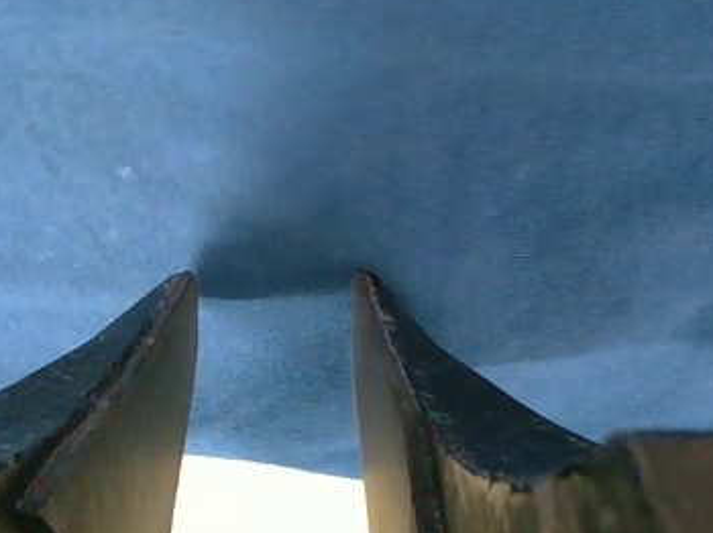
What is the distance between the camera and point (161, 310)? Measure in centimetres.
12.3 cm from the camera.
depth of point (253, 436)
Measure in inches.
7.1 in.
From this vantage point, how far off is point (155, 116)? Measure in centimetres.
I'd estimate 13.0 cm.
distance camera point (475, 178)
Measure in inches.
5.1 in from the camera.
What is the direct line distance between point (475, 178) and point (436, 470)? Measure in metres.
approx 0.073 m
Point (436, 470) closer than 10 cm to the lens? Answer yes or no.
yes
